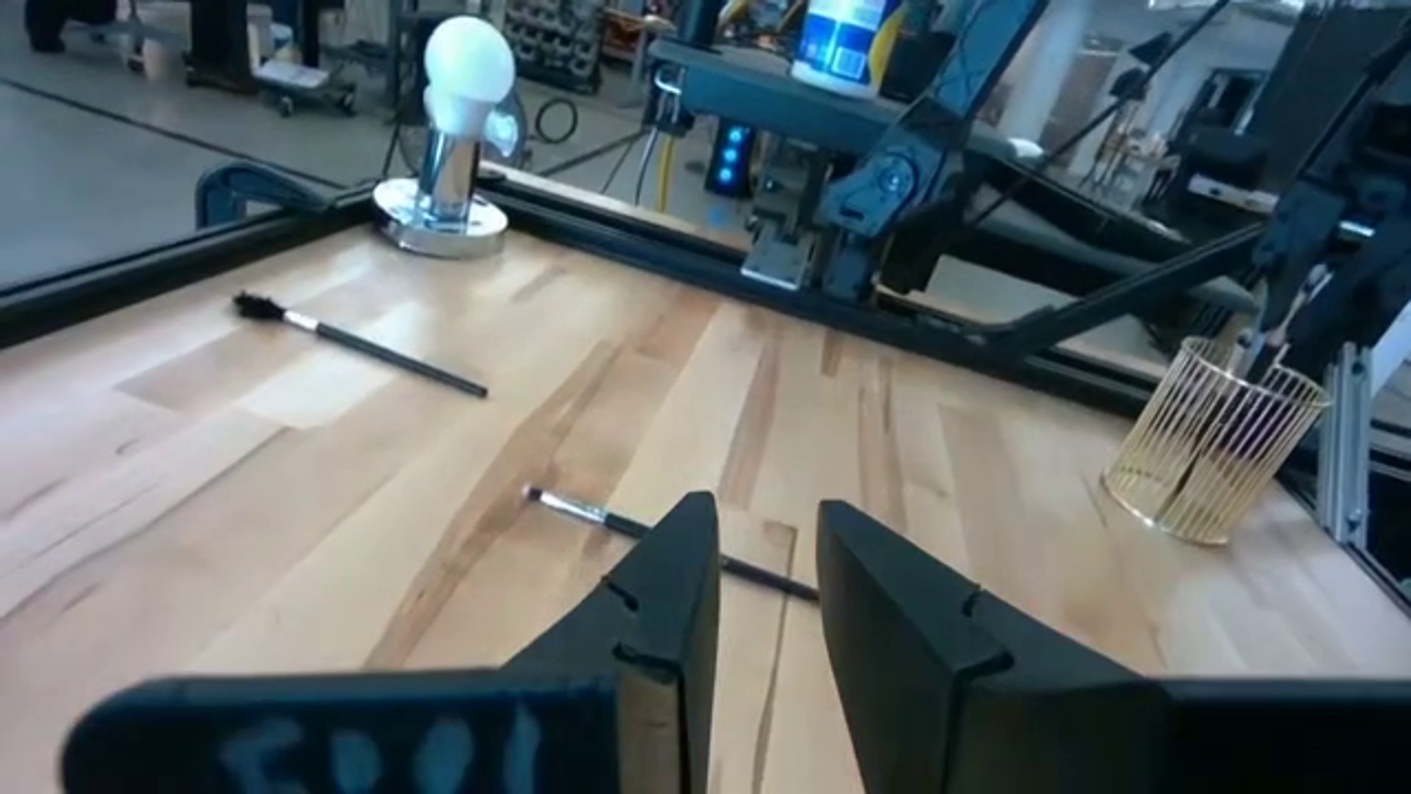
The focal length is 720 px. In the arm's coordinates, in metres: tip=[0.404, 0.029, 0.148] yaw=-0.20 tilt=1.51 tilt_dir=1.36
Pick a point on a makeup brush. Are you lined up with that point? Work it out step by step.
Makeup brush: at (256, 307)
Where the gripper would land, going straight down: below the picture
Offset right in the picture ≈ -0.238 m
Offset up in the picture ≈ 0.278 m
Picture right, in the arm's axes = (cos(yaw), sin(yaw)) = (cos(-0.20), sin(-0.20)) = (0.980, -0.199)
Picture up, in the arm's axes = (-sin(yaw), cos(yaw)) = (0.199, 0.980)
Move = offset right · picture right + offset up · picture up = -0.238 · (0.980, -0.199) + 0.278 · (0.199, 0.980) = (-0.178, 0.320) m
New position = tip + move = (0.404, 0.029) + (-0.178, 0.320) = (0.226, 0.349) m
Length of the move = √((-0.178)² + 0.320²) = 0.366 m
Lined up (within 0.02 m)? 0.366 ≥ 0.02, so no
